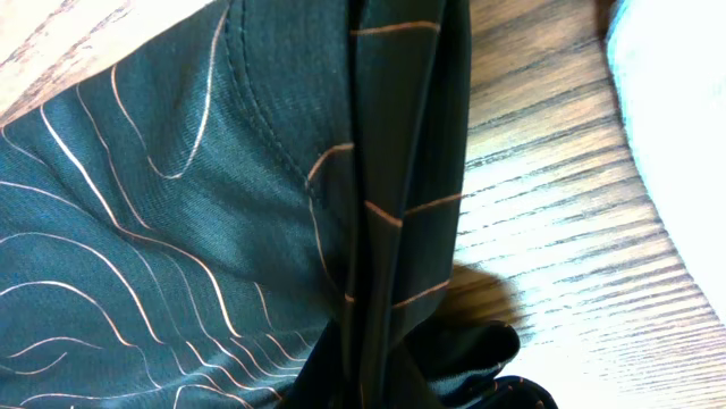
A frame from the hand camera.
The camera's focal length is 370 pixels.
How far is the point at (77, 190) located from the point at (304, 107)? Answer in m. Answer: 0.068 m
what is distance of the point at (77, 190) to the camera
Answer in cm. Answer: 9.6 cm
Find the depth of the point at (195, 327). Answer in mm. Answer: 114 mm
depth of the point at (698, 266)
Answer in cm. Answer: 9.5 cm
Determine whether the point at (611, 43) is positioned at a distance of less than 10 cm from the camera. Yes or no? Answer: yes
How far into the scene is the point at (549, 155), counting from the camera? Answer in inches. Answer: 3.4 in
